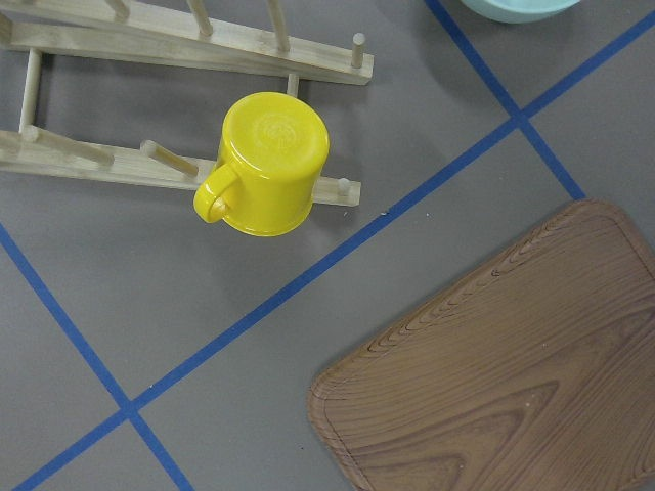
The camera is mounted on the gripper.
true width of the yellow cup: 0.060 metres
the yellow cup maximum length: 0.095 metres
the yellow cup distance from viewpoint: 0.284 metres
